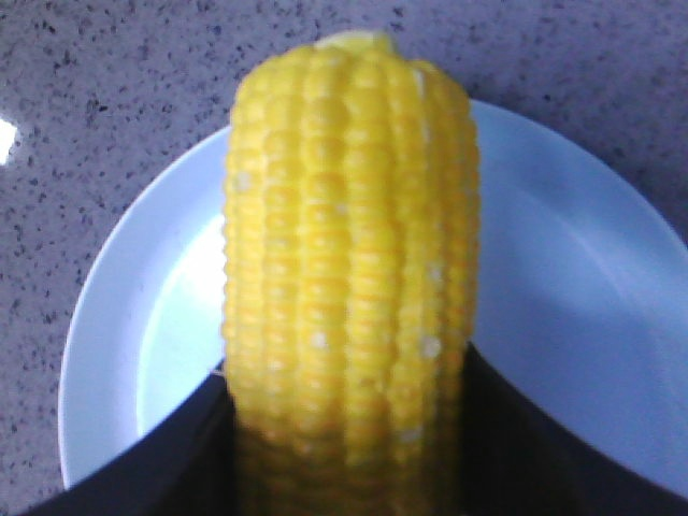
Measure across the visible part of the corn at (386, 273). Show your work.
True span ≈ 4.6 cm
Opposite edges: (226, 272), (477, 274)
Apparent span = √((477 - 226)² + (274 - 272)²) = 251 px
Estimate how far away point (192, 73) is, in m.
0.175
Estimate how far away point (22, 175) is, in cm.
18.5
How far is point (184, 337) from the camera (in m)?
0.170
